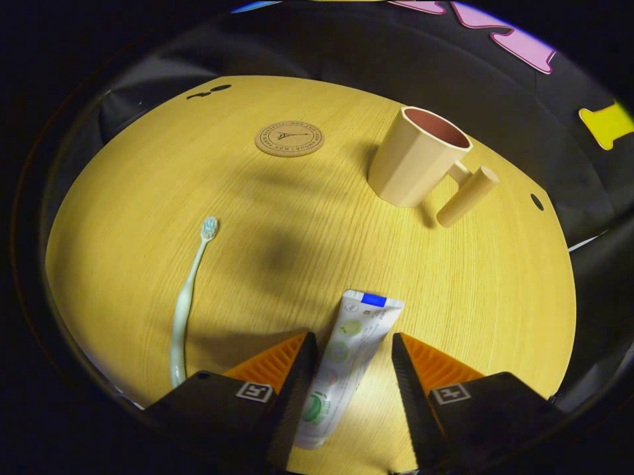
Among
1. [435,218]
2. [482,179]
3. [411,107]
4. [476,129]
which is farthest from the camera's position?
[476,129]

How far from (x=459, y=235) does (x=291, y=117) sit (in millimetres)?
304

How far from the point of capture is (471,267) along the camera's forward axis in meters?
0.180

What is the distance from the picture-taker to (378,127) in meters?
0.293

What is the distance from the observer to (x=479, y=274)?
177 millimetres

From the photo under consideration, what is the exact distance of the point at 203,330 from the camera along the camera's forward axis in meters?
0.129

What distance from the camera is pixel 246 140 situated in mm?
239

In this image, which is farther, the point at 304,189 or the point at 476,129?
the point at 476,129

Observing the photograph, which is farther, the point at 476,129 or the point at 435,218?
the point at 476,129

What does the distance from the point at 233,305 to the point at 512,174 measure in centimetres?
61.5

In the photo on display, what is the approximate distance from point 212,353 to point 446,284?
212mm

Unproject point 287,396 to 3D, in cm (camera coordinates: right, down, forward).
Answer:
(-1.7, 7.6, 6.6)

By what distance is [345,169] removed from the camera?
0.743 ft

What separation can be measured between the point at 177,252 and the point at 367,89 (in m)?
0.536

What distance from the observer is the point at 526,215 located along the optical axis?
0.255m

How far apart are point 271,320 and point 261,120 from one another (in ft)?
0.985

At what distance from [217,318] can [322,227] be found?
12.2 centimetres

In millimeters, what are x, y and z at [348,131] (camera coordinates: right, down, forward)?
(39, -177, 273)

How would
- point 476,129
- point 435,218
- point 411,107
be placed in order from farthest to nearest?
point 476,129 → point 435,218 → point 411,107

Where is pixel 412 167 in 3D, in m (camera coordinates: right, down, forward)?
(0.080, -0.071, 0.161)

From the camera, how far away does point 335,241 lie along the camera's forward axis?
0.179 metres

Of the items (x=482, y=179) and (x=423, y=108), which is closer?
(x=482, y=179)

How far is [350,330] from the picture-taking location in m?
0.127
